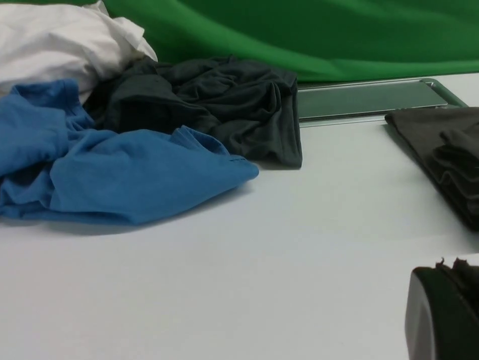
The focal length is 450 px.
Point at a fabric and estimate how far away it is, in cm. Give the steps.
Position in the image: (227, 96)
Endpoints: (110, 81), (298, 119)
Size in the image = sqrt((298 - 110)^2 + (119 - 81)^2) = 192 px
Real size ≈ 21.9 cm
Depth = focal length * real size / size in the image = 450 * 21.9 / 192 = 51.3 cm
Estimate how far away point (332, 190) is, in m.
0.425
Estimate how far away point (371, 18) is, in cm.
61.3
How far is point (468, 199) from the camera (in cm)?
36.9
